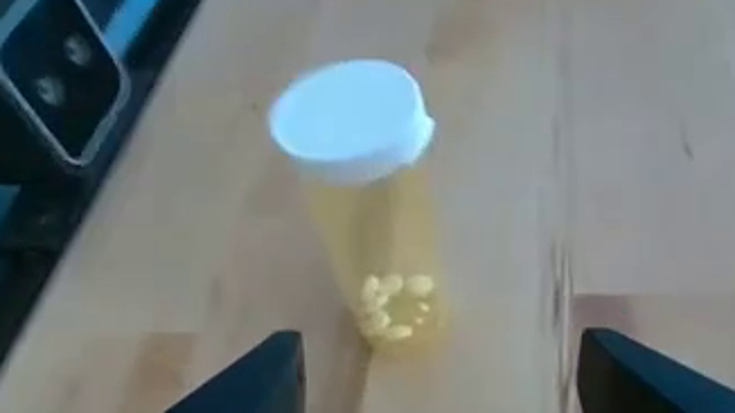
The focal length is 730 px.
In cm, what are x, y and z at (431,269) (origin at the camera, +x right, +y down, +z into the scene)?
(1.3, 1.3, 14.9)

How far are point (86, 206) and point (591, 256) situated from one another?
14.5 cm

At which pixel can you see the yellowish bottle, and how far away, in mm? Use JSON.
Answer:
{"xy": [366, 211], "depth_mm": 126}

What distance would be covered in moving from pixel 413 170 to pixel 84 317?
0.108 m

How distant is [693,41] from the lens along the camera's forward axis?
21.2 centimetres

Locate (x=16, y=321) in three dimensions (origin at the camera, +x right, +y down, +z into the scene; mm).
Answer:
(-92, 30, 193)

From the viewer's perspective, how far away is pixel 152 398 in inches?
6.55

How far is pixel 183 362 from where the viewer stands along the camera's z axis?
17.2 centimetres

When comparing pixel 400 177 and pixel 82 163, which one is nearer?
pixel 400 177

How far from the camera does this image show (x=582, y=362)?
0.337 feet

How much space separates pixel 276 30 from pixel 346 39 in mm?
29

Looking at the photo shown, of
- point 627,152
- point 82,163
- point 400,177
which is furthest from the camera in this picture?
point 82,163

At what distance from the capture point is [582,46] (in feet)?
0.727

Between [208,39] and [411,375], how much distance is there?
16.6 centimetres

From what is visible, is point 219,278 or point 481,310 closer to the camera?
point 481,310

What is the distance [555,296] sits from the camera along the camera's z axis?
0.531ft

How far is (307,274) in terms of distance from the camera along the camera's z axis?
0.596 feet

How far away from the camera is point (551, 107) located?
0.675ft
